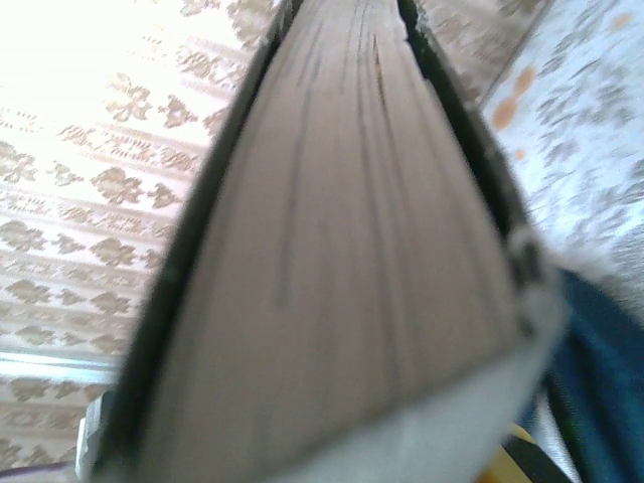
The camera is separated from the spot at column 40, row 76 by 463 millimetres.
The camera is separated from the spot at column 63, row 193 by 574 millimetres.
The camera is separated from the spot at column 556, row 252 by 359 millimetres.
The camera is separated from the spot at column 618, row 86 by 336 millimetres.
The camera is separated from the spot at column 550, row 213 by 373 millimetres.
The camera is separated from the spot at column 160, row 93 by 490 millimetres.
